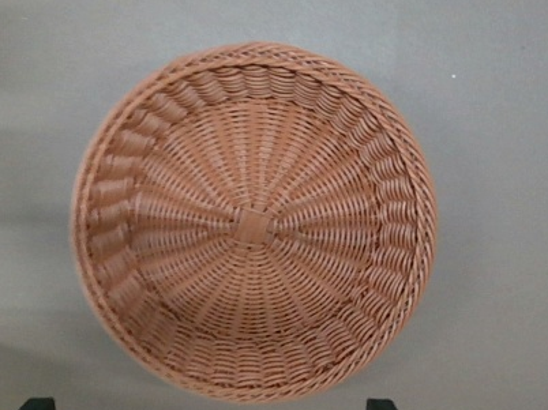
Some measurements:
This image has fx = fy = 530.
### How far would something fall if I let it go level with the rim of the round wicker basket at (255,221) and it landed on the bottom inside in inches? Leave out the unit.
1.7

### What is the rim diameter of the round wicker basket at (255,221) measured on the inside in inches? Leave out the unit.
10.7

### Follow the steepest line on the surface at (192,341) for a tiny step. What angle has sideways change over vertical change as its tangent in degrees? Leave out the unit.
34

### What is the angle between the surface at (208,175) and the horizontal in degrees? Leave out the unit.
4

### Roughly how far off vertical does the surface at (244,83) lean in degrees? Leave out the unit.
31

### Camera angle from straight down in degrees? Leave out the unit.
8

